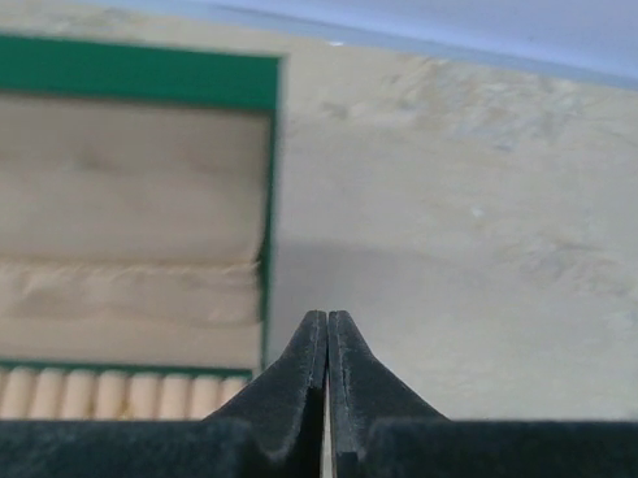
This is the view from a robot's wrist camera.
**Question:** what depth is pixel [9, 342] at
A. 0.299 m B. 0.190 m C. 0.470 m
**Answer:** A

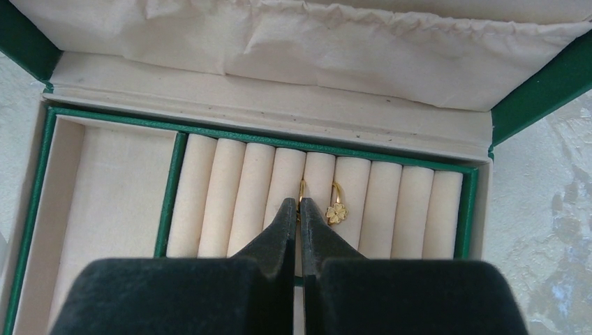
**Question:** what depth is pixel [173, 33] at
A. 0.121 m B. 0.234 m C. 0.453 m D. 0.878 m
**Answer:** A

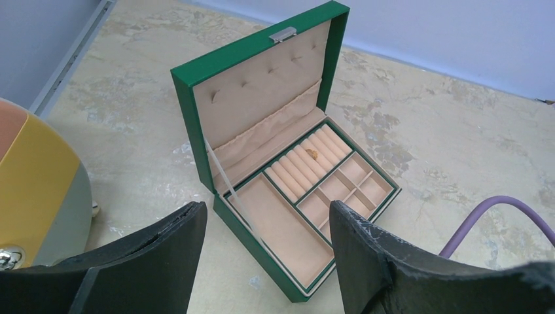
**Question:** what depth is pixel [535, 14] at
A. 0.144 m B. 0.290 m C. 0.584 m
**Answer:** C

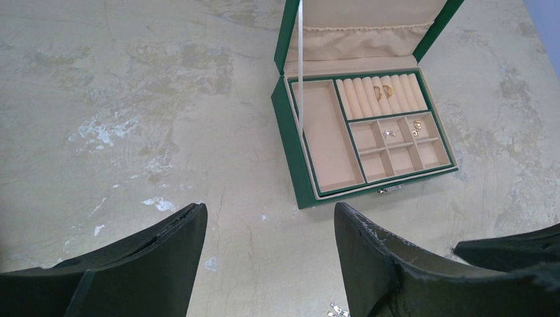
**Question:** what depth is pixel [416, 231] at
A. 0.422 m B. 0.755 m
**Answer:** A

